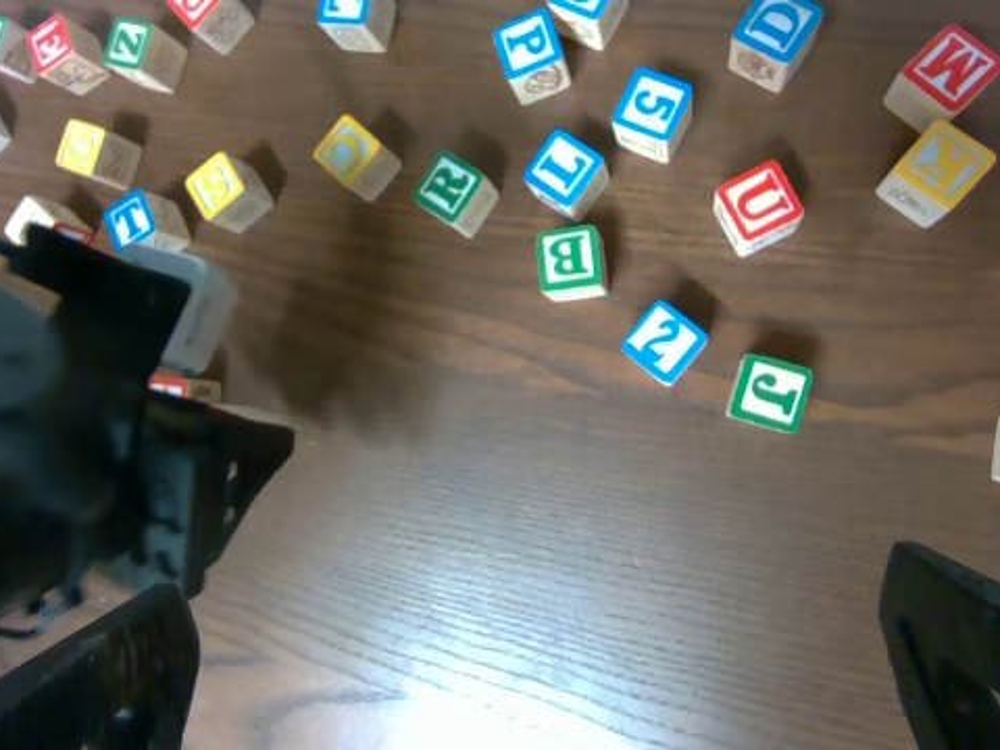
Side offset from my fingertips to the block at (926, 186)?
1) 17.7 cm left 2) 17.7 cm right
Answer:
2
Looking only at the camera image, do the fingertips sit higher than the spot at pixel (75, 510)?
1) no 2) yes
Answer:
1
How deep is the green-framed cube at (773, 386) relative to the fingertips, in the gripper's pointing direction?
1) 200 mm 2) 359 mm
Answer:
1
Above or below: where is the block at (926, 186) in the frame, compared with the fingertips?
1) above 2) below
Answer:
1
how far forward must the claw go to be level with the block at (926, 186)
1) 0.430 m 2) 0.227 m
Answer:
2
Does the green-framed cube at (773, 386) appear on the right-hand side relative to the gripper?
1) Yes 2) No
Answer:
1
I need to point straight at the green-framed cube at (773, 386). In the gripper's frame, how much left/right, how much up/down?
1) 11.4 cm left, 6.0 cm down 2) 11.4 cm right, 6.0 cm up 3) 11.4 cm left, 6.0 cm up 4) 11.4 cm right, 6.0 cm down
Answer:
4
